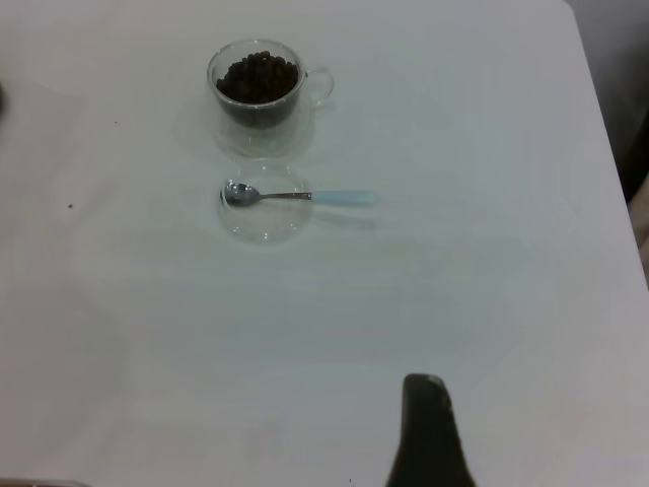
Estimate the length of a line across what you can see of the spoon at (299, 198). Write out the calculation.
Actual span ≈ 13.9 cm
Opposite edges: (221, 192), (371, 204)
Span in pixels = sqrt((371 - 221)^2 + (204 - 192)^2) = 150 px
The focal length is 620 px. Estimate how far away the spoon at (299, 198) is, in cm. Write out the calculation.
Distance = focal length * actual span / span in pixels = 620 * 13.9 / 150 = 57.5 cm
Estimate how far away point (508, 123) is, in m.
0.627
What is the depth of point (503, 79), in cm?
66.0
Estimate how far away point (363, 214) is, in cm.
56.8
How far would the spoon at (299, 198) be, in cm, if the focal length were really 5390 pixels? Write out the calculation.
Distance = focal length * actual span / span in pixels = 5390 * 13.9 / 150 = 499.5 cm
